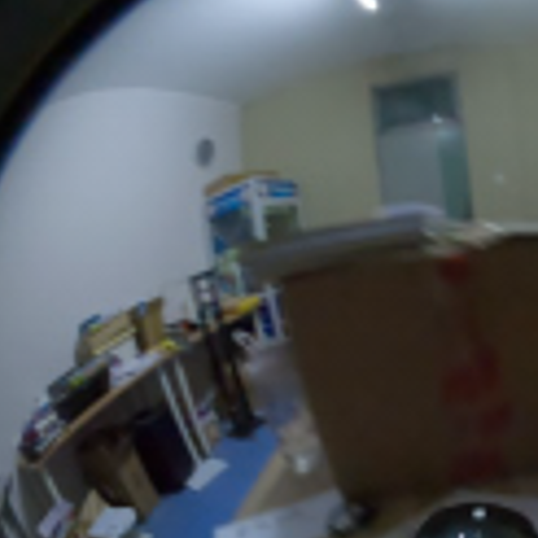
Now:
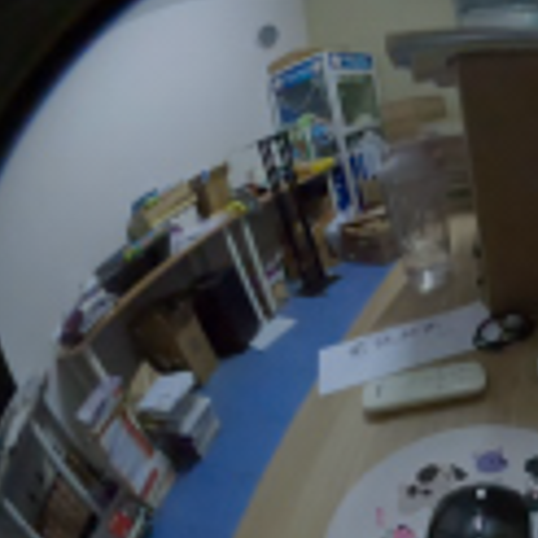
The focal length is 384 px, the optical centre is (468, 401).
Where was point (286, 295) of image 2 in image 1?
[218, 435]
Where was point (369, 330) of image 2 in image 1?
[253, 512]
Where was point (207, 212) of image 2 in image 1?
[144, 346]
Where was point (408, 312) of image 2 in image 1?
[287, 494]
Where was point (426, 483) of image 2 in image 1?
out of view
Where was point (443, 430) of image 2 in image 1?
out of view
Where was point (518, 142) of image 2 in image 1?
[334, 358]
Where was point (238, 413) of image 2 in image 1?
out of view
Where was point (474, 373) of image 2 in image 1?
out of view
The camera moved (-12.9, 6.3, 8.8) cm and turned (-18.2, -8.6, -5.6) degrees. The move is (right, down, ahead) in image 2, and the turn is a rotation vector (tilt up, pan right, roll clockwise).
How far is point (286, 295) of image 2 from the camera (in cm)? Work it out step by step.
In image 1: (218, 435)
Lens distortion: too large to triangulate
Estimated depth ~ 239.8 cm
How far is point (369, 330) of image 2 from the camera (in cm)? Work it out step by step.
In image 1: (253, 512)
Lens distortion: too large to triangulate
Estimated depth ~ 49.1 cm
